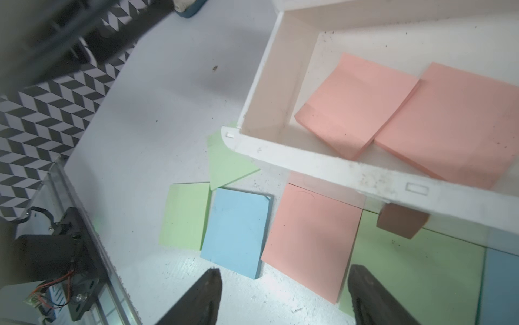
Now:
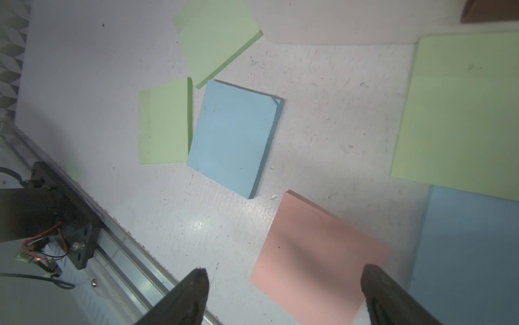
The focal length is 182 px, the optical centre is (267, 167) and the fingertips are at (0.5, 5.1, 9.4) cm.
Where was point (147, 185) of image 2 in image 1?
[157, 255]
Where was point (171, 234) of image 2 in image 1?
[164, 307]
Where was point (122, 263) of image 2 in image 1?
[113, 323]
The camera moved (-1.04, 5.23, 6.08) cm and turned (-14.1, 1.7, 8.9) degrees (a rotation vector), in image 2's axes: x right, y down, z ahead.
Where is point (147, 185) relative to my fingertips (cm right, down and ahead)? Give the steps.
Same point in image 1: (157, 255)
Lens distortion: small, but non-square pixels can throw off triangulation
Depth ≈ 20.3 cm
Right of the camera ≈ -13.5 cm
Down from the camera ≈ 1.9 cm
Offset = (right, down, depth) - fingertips = (-13.5, 1.9, 20.3) - (0.5, 5.1, 9.4) = (-14.0, -3.2, 10.9) cm
Between the fingers? no
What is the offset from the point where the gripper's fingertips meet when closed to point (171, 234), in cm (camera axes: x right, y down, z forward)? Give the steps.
Same point in image 1: (164, 307)
Lens distortion: small, but non-square pixels can throw off triangulation
Depth ≈ 18.7 cm
Right of the camera ≈ -10.0 cm
Down from the camera ≈ 6.4 cm
Offset = (right, down, depth) - fingertips = (-10.0, 6.4, 18.7) - (0.5, 5.1, 9.4) = (-10.5, 1.3, 9.3) cm
Between the fingers? no
